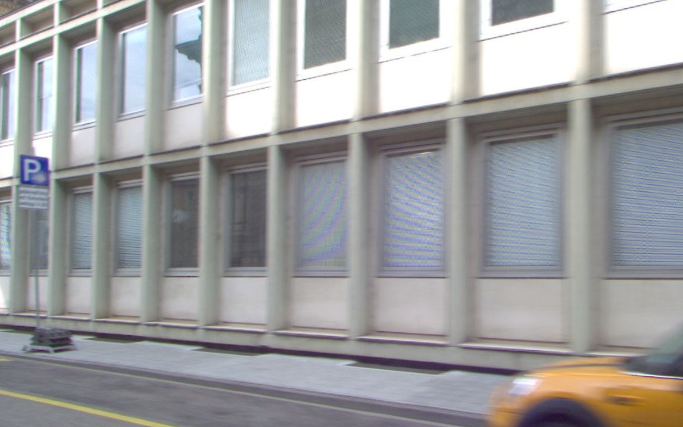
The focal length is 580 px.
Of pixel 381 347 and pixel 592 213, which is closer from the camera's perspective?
pixel 592 213

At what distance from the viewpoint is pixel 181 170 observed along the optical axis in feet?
45.2

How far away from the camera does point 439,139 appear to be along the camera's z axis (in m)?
9.84

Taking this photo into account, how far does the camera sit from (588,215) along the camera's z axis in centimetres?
790

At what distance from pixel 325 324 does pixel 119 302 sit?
637cm

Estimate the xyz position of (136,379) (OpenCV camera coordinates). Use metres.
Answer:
(-3.14, 2.46, 9.21)

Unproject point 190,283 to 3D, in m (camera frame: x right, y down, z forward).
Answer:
(-3.31, 1.50, 13.25)

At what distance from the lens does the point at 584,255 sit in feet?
25.8

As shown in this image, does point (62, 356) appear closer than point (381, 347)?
No

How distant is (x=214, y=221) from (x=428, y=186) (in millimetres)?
5082

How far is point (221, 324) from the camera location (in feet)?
41.0

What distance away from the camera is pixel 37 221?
57.5 ft

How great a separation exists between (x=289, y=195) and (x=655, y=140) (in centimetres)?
665

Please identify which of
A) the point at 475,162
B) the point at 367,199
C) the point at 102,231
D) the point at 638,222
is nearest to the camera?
the point at 638,222

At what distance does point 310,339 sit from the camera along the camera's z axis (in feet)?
34.8

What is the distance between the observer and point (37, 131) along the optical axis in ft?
58.2

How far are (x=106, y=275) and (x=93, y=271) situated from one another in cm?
31

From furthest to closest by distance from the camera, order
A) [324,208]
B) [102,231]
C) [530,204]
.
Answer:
[102,231], [324,208], [530,204]

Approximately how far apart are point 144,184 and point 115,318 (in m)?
3.20

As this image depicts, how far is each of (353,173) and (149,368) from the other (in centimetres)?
463

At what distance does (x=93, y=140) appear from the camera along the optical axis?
16.0 m

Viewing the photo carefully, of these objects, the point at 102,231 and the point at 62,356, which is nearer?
the point at 62,356

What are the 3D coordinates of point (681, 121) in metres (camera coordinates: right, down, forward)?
(4.62, -1.22, 7.65)
